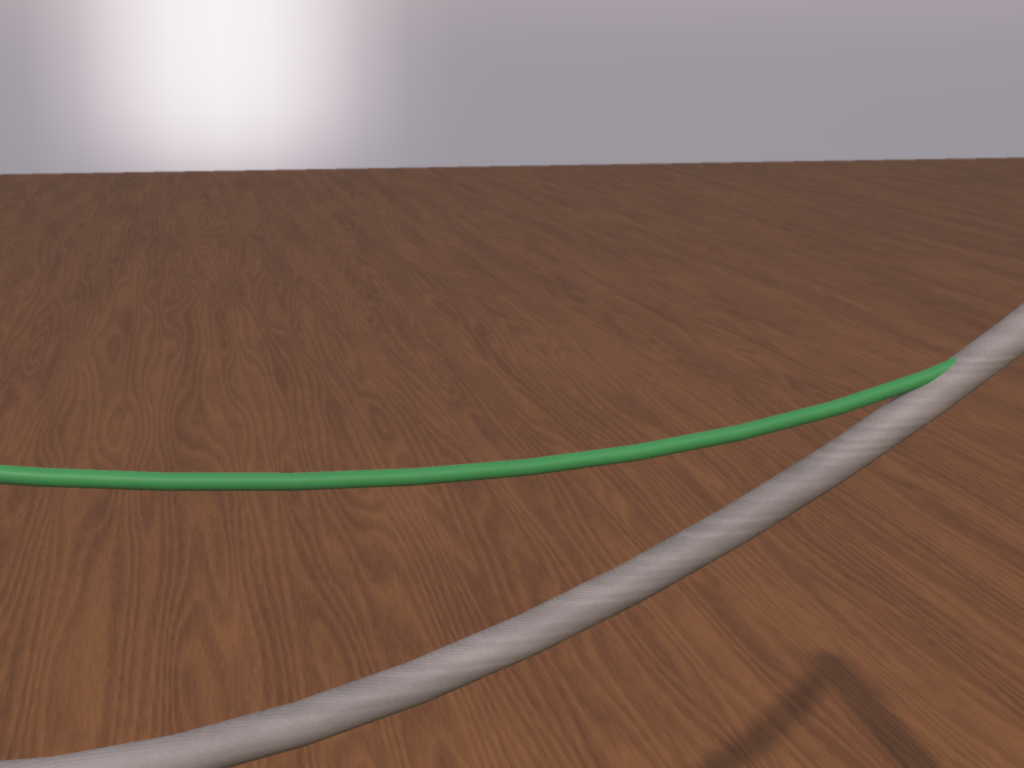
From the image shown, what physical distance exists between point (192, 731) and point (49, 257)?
2393 mm

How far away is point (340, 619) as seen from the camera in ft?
3.377

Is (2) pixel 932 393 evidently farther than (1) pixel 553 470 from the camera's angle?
Yes

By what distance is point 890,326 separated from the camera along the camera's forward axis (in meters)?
2.030

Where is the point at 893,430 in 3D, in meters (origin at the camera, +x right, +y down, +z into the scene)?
(0.085, 0.010, 0.415)

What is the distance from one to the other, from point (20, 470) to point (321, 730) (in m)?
0.080

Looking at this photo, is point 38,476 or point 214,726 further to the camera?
point 214,726

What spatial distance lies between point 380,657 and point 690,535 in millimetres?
585

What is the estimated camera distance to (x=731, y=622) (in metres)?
1.022

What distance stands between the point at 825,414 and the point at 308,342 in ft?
5.103

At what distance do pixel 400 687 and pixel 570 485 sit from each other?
0.952 m

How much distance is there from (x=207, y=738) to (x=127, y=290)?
2018mm

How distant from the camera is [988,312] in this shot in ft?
6.978

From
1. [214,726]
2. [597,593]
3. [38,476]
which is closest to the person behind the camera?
[38,476]

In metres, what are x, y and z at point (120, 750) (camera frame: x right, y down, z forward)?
(-0.076, 0.071, 0.362)

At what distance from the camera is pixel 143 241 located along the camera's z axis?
287.0 centimetres

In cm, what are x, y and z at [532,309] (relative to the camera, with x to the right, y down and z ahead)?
(2.4, -8.6, 216.2)

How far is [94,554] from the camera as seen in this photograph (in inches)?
45.61

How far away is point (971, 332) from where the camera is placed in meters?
1.988

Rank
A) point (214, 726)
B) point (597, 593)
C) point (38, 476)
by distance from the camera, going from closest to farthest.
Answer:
point (38, 476)
point (214, 726)
point (597, 593)

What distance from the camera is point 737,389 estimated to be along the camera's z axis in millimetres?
1680

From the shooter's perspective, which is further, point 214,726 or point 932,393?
point 932,393

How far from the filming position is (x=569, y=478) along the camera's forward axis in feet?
4.428
